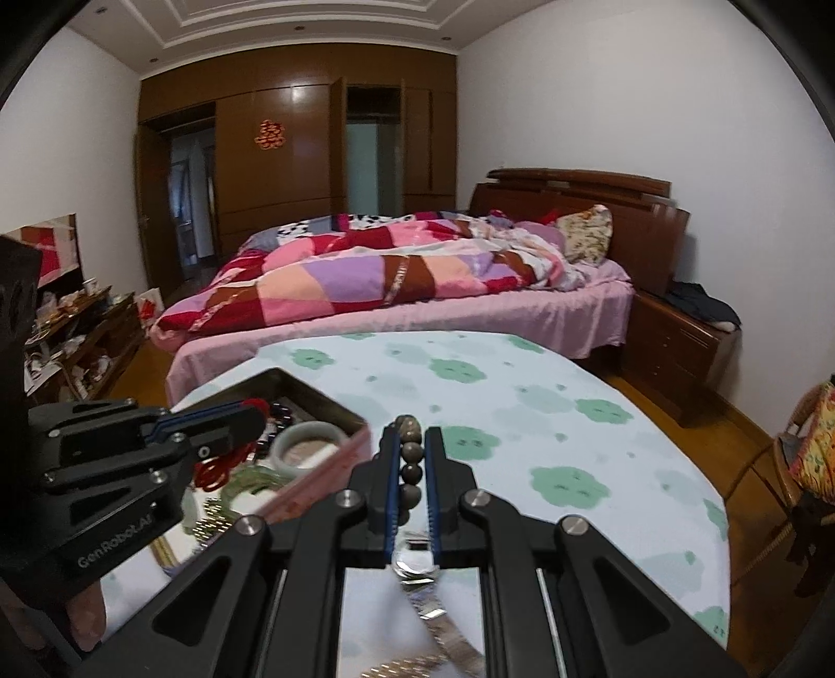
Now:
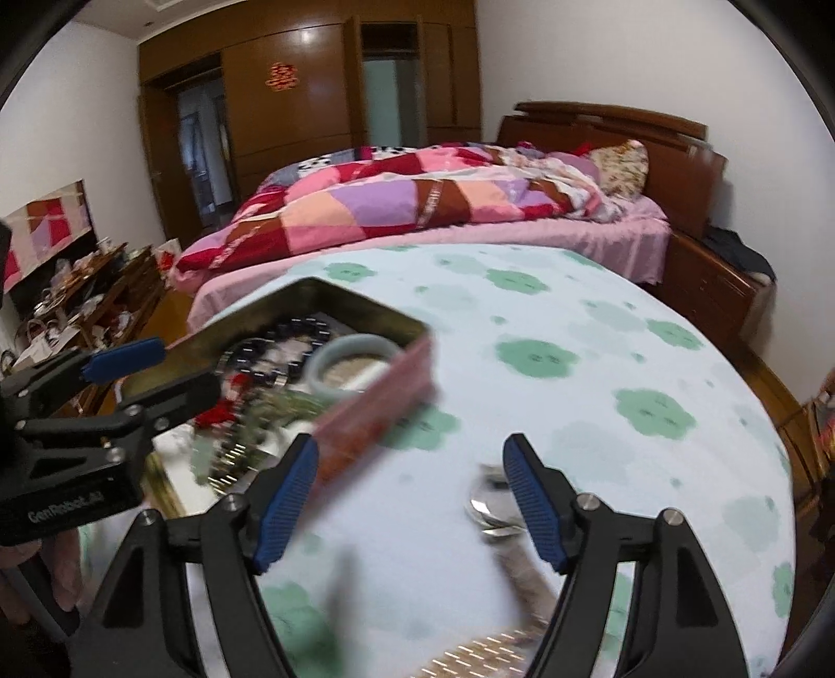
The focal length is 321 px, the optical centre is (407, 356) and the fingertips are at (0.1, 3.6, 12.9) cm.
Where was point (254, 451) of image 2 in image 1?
[229, 511]
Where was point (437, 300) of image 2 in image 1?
[384, 389]
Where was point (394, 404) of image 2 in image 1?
[336, 483]
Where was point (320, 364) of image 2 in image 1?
[282, 445]
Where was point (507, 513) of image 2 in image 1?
[421, 568]
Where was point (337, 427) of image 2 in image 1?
[291, 497]
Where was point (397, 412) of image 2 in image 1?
[338, 488]
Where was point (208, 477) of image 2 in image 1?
[193, 529]
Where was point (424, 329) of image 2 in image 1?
[365, 423]
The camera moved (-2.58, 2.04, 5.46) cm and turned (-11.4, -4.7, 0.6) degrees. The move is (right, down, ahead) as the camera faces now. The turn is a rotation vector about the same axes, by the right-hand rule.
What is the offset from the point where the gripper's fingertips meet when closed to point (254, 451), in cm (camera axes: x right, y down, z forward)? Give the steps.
Match in image 1: (229, 511)
Lens distortion: too large to triangulate
Estimated depth ≈ 15.7 cm
Right of the camera ≈ -8.5 cm
Down from the camera ≈ 5.3 cm
Offset = (right, down, depth) - fingertips = (-8.5, 5.3, 15.7) - (0.1, 3.6, 12.9) = (-8.6, 1.7, 2.8) cm
Between the fingers? no
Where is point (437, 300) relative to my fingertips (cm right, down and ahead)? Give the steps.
Match in image 1: (384, 389)
Lens distortion: small
Without the rotation = (384, 389) rotated by (11.4, 4.7, -0.6) degrees = (410, 325)
Shift in x = 410 - 437 = -27 px
Pixels from centre = 410 - 407 = 3 px
Depth = (focal length · move right - pixels from centre · move ahead) / shift = (321 · (-2.58) - 3 · 5.46) / (-27) = (-828.18 - 16.38) / (-27) = -844.56 / (-27) = 31.3 cm
Right of the camera = (x - centre x) · depth / focal length = (437 - 407) · 31.3 / 321 = 2.9 cm
Down from the camera = (y - centre y) · depth / focal length = (300 - 356) · 31.3 / 321 = -5.5 cm
Offset = (right, down, depth) - fingertips = (2.9, -5.5, 31.3) - (0.1, 3.6, 12.9) = (2.8, -9.1, 18.4) cm
Between the fingers? no
